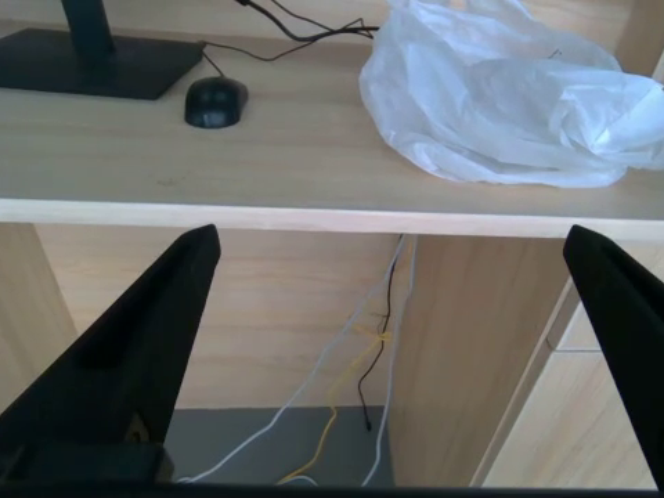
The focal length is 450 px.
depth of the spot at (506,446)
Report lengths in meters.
0.505 meters
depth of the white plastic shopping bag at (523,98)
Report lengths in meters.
0.286 meters
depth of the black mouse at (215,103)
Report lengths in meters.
0.427 meters
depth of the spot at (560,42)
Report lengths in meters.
0.461 meters
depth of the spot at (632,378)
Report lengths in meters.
0.092 meters
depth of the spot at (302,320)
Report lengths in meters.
1.016 meters
